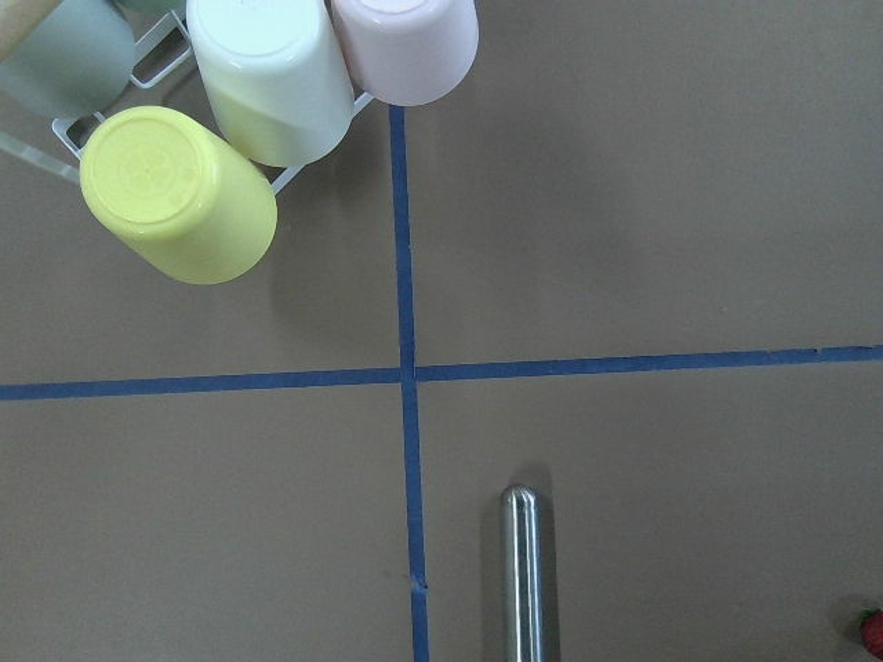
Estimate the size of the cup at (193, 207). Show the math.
True size ≈ 9.5 cm
Endpoints: (95, 130), (259, 258)
Size in pixels = √((259 − 95)² + (258 − 130)²) = 208 px
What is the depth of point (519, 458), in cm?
41.4
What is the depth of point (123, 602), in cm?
41.2
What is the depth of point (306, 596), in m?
0.412
